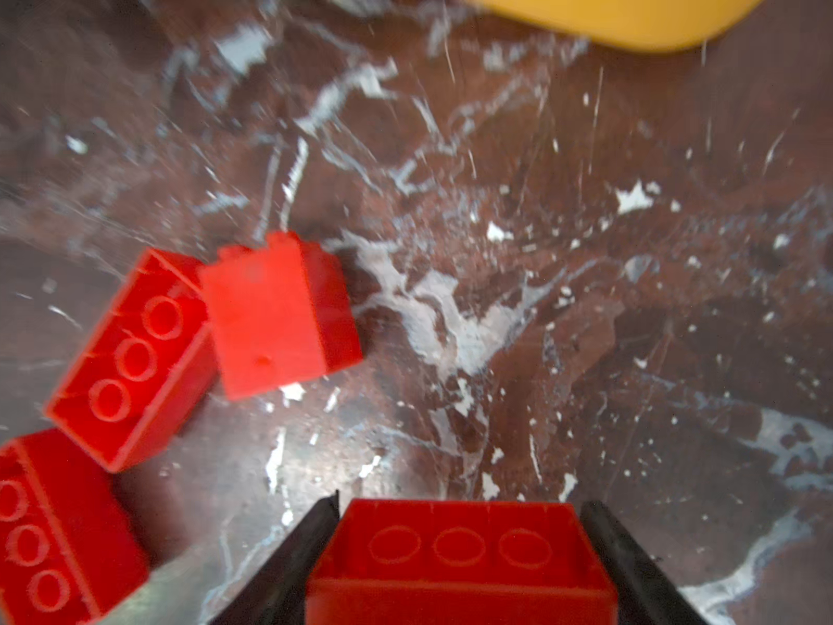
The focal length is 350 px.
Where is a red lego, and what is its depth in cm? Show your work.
Pixel: (274, 291)
Edge pixels: (263, 250), (295, 381)
Size in pixels = sqrt((295 - 263)^2 + (381 - 250)^2) = 135 px
Physical size ≈ 3.7 cm
Depth = focal length * physical size / size in pixels = 350 * 3.7 / 135 = 9.6 cm
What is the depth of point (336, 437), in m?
0.134
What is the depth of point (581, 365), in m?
0.127
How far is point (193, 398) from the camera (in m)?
0.128
